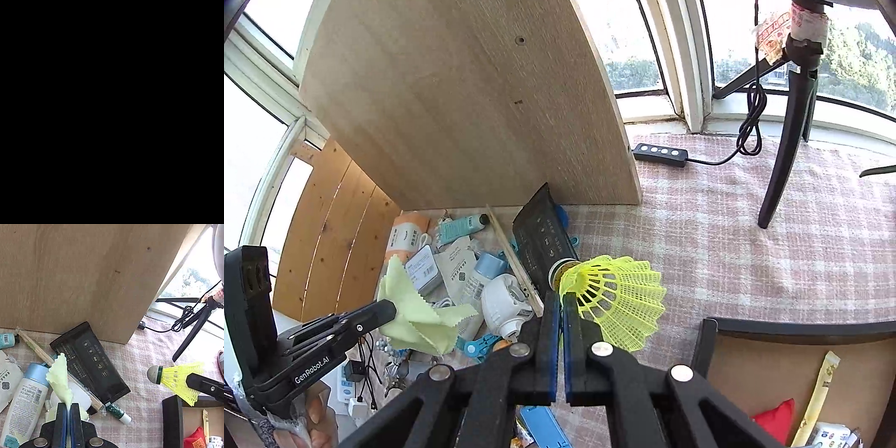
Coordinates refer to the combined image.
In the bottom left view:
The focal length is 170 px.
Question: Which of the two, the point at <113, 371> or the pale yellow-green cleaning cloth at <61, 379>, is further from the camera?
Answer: It would be the point at <113, 371>.

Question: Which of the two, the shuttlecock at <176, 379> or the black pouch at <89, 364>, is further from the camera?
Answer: It would be the black pouch.

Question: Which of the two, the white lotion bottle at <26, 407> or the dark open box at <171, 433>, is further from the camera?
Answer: It would be the dark open box.

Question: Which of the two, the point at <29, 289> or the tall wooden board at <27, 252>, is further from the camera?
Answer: It would be the point at <29, 289>.

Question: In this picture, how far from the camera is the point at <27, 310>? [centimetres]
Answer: Looks like 26.4 cm.

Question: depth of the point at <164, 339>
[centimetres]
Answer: I'd estimate 44.0 cm.

